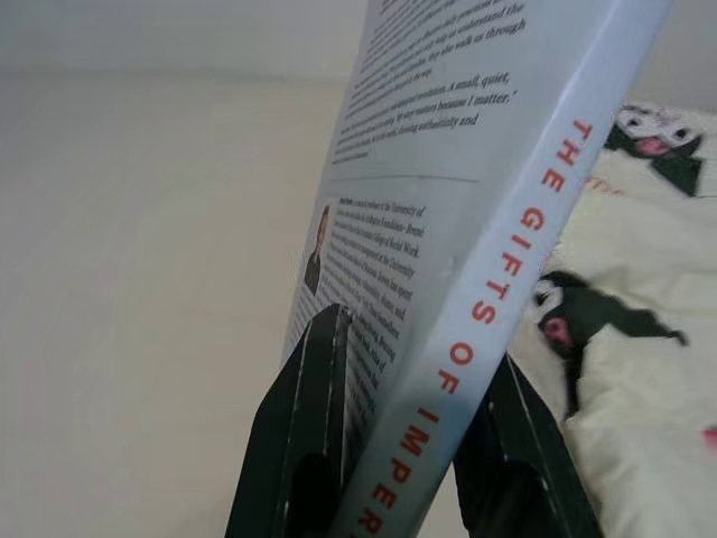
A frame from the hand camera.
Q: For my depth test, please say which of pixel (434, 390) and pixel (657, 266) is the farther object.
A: pixel (657, 266)
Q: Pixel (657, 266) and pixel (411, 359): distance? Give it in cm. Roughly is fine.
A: 55
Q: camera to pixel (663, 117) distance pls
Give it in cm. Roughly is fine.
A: 73
